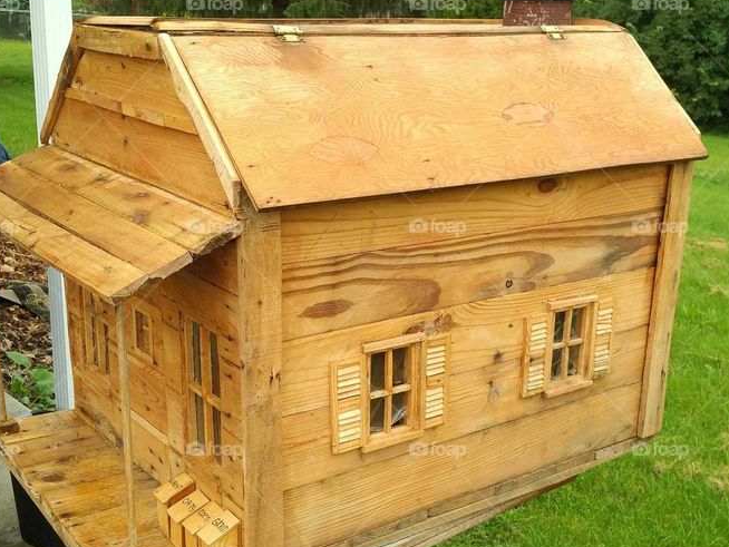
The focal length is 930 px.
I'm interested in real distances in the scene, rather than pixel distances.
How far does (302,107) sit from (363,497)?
102 centimetres

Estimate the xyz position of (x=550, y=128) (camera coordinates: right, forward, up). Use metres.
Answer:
(0.51, 2.51, 0.39)

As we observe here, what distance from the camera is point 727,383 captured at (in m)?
6.71

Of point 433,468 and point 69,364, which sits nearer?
point 433,468

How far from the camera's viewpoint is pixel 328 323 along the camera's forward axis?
2.21 metres

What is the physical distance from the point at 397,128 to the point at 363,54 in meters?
0.23

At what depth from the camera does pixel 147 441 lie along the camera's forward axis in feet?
9.19

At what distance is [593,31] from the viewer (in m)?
2.84

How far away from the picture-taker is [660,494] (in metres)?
5.24

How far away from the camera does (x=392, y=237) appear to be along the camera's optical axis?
226 centimetres

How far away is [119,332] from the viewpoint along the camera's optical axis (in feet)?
6.69

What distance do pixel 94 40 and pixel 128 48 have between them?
0.82ft

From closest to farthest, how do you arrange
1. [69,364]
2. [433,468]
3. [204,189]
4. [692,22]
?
[204,189], [433,468], [69,364], [692,22]

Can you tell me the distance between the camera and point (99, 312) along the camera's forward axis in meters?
3.04

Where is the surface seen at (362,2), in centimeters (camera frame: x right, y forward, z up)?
(-3, 2430, 703)

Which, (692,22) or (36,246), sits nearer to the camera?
(36,246)

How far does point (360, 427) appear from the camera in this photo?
233cm

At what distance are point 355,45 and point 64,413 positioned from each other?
1.72 m

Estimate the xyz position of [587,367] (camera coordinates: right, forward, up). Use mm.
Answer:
(694, 2845, -291)

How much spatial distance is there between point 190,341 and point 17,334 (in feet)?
17.7

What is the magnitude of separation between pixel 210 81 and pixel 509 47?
96cm

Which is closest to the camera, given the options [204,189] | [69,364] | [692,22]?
[204,189]
